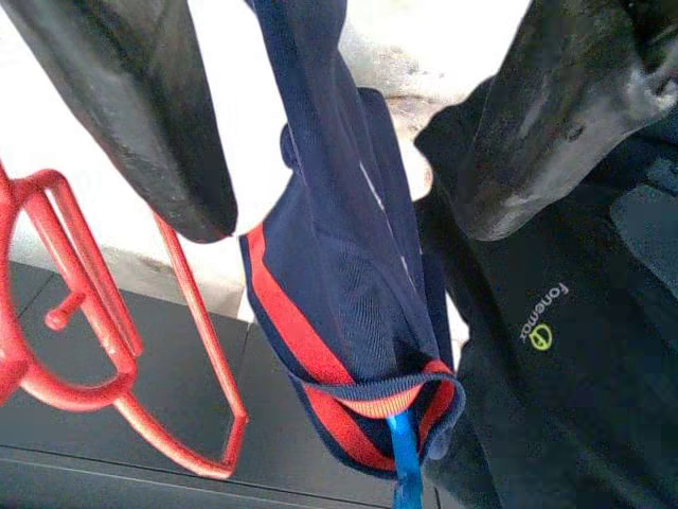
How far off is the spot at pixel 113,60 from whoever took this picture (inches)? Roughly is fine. 2 inches
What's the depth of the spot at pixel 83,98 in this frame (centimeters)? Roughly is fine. 6 centimeters
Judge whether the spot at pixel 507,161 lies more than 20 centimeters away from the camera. no
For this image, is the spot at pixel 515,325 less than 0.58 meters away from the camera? yes
